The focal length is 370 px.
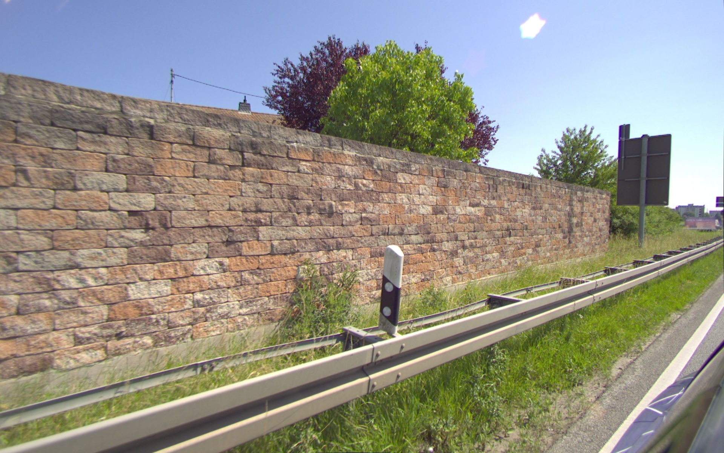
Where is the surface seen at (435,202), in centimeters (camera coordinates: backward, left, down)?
(-625, -131, -31)

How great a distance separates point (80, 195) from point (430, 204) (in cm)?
466

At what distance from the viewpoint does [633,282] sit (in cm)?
605

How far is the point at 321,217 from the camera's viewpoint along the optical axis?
4643 millimetres

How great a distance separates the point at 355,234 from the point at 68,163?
3.15 meters

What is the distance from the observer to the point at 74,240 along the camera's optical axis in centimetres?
298

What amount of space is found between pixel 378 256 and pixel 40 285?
147 inches

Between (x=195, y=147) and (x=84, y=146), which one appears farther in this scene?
(x=195, y=147)

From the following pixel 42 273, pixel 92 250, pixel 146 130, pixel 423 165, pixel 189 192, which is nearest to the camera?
pixel 42 273

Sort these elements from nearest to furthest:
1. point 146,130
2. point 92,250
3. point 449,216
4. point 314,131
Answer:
1. point 92,250
2. point 146,130
3. point 314,131
4. point 449,216

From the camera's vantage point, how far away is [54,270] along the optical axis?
2.89 metres

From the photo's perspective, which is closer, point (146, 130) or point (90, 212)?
point (90, 212)

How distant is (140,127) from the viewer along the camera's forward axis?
3248 mm

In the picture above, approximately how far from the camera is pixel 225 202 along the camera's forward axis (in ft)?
12.5

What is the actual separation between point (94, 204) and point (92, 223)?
0.48ft

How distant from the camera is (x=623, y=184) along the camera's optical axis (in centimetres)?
1707

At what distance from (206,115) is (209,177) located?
1.87 ft

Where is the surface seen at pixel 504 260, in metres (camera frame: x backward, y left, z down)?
(-8.05, -3.16, 0.80)

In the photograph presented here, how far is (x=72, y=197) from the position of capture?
2.94 m

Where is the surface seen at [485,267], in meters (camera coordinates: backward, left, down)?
(-7.53, -2.59, 0.88)

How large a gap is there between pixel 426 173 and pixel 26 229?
16.2 ft

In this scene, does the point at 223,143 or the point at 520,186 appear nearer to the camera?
the point at 223,143

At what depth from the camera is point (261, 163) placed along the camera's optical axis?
406 centimetres
